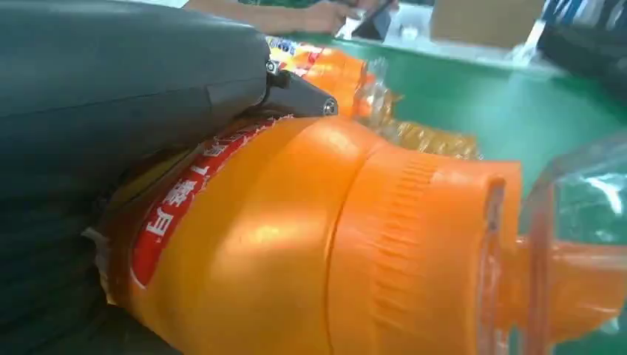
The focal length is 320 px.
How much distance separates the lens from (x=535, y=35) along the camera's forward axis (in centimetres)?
68.8

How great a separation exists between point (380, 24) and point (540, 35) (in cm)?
34.0

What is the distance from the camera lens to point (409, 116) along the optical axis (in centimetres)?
44.1

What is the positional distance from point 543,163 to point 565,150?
0.159 ft

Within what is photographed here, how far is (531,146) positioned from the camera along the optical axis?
0.388 metres

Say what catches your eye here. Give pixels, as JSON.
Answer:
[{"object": "bottle", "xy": [296, 252]}]

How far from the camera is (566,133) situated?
1.361 feet

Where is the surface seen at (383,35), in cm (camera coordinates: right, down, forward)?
(14.3, -32.1, 70.3)

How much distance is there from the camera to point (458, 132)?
409 mm

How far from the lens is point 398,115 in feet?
1.451

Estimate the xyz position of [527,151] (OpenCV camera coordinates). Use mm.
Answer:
(253, -34, 381)

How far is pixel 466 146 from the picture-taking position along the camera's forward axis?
1.237ft

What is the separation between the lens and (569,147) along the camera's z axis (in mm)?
389
